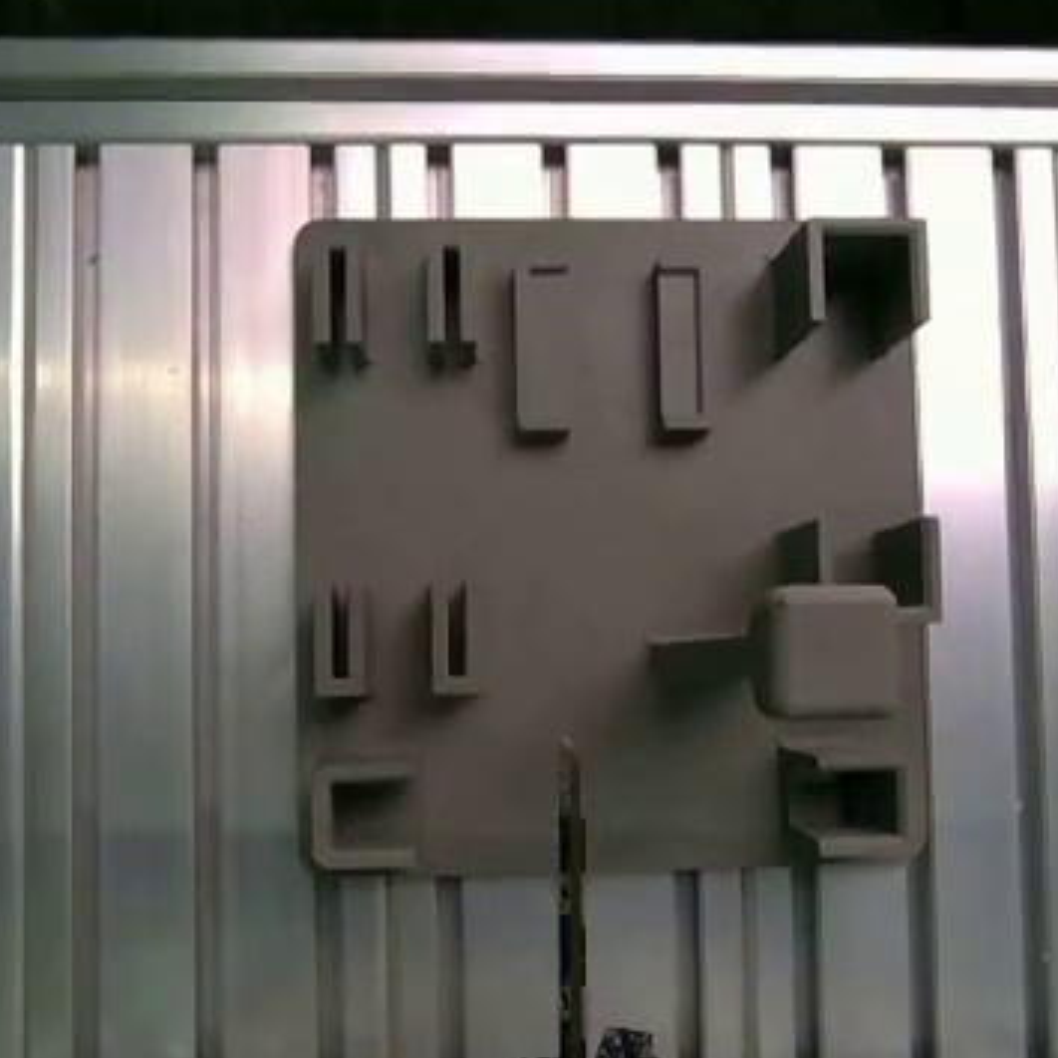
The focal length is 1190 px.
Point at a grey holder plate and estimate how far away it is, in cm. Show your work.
Position in the image: (611, 455)
Edge pixels: (617, 222), (617, 868)
Size in pixels = 868 - 222 = 646 px
Real size ≈ 21.4 cm
Depth = focal length * real size / size in pixels = 1190 * 21.4 / 646 = 39.4 cm
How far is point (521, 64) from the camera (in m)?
0.403
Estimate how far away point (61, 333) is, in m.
0.390
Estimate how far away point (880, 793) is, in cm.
36.0
